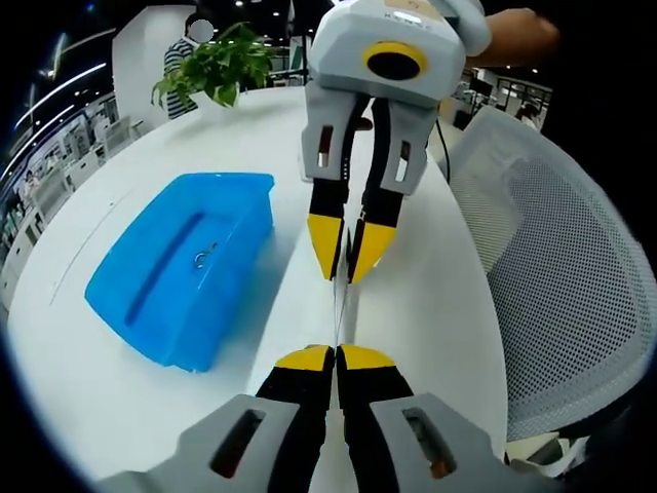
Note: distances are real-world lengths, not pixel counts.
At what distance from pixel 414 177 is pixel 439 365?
0.422 ft

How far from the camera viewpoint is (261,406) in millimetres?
52

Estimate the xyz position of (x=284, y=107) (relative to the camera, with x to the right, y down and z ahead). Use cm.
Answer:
(-17.9, -52.4, 67.2)

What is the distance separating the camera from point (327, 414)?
0.10 m

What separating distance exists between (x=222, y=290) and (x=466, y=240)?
9.53 inches

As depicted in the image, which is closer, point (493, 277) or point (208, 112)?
point (493, 277)

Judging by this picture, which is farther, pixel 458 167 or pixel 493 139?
pixel 458 167

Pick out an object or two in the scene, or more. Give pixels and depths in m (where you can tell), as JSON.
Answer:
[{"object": "container", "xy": [176, 267], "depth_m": 0.166}, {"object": "grey mesh chair", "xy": [555, 257]}, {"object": "tweezers", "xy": [338, 308], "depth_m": 0.154}]

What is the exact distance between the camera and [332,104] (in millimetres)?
110

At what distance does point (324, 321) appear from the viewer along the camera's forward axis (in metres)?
0.15

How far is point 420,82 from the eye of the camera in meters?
0.07

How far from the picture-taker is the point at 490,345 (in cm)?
12.9

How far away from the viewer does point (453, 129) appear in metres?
3.49

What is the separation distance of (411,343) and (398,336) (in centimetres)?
1.1

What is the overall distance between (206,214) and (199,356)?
166mm

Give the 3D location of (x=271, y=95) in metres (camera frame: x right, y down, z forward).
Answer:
(-0.360, -0.896, 1.003)

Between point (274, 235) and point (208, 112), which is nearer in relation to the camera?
point (274, 235)

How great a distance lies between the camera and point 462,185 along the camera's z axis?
299 mm
